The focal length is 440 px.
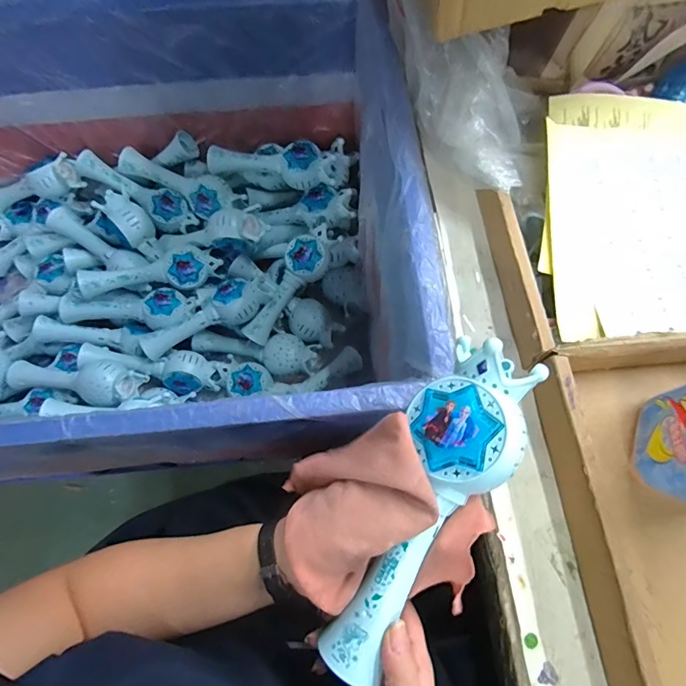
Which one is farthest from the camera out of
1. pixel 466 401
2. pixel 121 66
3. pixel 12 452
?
pixel 121 66

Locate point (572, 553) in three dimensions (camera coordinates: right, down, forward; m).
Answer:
(0.190, 0.175, 0.365)

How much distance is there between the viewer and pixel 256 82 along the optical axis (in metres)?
0.715

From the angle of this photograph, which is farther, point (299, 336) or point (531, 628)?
point (299, 336)

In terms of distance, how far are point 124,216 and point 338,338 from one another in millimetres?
423

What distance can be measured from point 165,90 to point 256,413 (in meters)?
0.621

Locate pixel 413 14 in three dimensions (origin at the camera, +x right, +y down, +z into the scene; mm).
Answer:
(69, -324, 434)

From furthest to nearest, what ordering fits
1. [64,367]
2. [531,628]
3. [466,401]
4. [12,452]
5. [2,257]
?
[2,257]
[64,367]
[12,452]
[531,628]
[466,401]

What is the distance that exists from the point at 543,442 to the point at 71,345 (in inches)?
30.55

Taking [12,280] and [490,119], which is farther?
[12,280]

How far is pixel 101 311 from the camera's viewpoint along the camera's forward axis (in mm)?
780

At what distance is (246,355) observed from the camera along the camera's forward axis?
79.9cm

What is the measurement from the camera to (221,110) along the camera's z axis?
2.500ft

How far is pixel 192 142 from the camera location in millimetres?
811

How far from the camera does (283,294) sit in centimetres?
75.9

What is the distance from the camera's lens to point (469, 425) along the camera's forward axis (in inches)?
10.82

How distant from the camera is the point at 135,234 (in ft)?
2.506

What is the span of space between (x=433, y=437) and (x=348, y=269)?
22.55 inches

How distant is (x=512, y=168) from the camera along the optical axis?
42.8 cm

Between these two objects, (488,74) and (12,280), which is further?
(12,280)

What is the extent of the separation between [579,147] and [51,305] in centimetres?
84.2

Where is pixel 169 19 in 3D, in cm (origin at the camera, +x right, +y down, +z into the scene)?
(-24.7, -46.2, 62.9)

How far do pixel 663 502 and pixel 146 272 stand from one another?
0.769m
